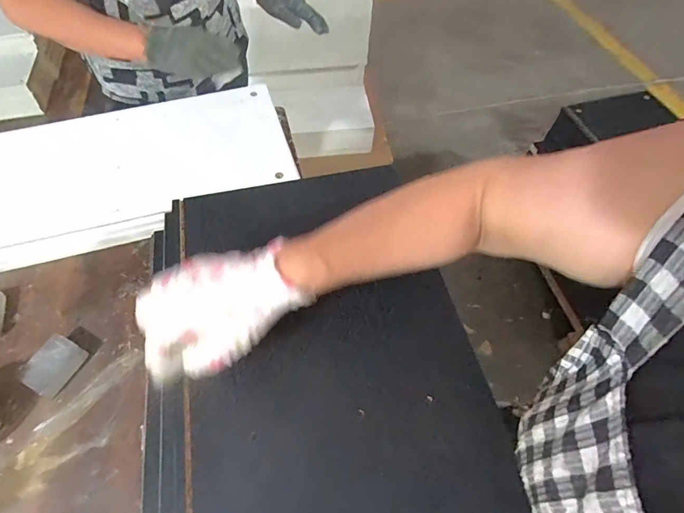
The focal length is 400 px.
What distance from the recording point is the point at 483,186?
0.352 meters

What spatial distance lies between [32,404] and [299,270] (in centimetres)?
42.7

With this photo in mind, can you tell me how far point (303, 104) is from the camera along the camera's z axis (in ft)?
5.507

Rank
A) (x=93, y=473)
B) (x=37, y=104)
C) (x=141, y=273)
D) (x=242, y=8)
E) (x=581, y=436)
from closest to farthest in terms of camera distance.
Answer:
(x=581, y=436) → (x=93, y=473) → (x=141, y=273) → (x=242, y=8) → (x=37, y=104)

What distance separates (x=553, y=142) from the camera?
1281 mm

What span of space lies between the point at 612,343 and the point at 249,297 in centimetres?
24.6

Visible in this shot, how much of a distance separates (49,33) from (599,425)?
91.4 centimetres

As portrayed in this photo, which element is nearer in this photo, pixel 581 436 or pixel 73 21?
pixel 581 436

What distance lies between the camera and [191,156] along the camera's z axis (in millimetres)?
659

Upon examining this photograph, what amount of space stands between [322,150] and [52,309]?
4.053 feet

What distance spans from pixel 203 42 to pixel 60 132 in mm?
323

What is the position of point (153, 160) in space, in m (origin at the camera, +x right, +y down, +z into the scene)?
(-0.323, -0.164, 0.651)

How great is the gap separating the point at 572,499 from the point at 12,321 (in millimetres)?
677

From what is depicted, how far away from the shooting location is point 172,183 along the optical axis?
24.96 inches

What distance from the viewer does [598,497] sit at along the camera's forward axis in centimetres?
23.7

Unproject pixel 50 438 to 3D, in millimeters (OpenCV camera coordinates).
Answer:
(-359, 223, 456)

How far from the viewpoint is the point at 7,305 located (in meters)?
0.543

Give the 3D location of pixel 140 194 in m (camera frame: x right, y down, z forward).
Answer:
(-0.333, -0.103, 0.626)

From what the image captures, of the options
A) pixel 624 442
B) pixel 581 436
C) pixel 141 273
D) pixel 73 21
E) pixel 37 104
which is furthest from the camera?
pixel 37 104

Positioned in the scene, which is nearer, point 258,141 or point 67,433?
point 67,433

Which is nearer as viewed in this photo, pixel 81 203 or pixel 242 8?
pixel 81 203

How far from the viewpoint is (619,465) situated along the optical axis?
227mm

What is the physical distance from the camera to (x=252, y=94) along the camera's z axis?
76.3 cm
